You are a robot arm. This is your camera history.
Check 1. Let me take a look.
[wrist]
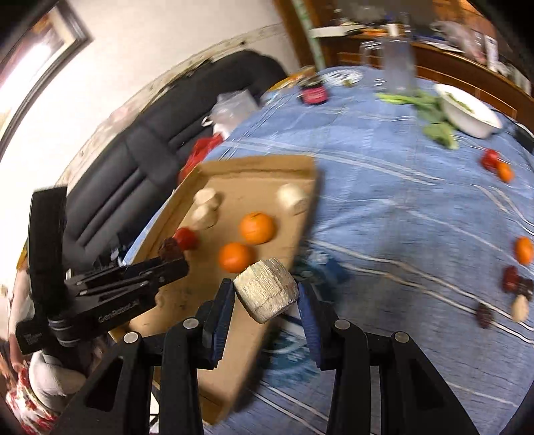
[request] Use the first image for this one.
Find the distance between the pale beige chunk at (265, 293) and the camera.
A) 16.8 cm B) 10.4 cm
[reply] B)
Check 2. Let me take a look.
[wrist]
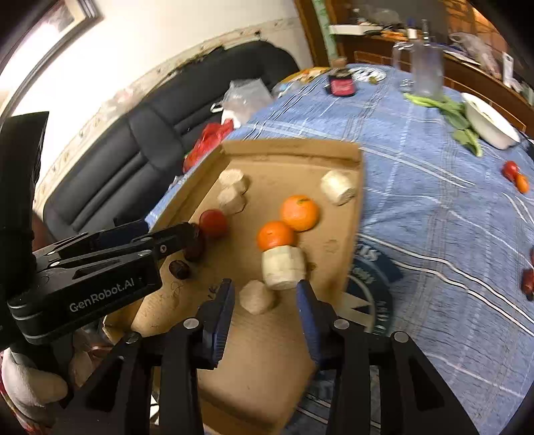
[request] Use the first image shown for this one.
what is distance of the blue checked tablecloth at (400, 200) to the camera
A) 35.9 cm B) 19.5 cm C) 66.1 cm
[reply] B)
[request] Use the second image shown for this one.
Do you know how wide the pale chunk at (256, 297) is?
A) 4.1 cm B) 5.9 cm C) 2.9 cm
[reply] C)
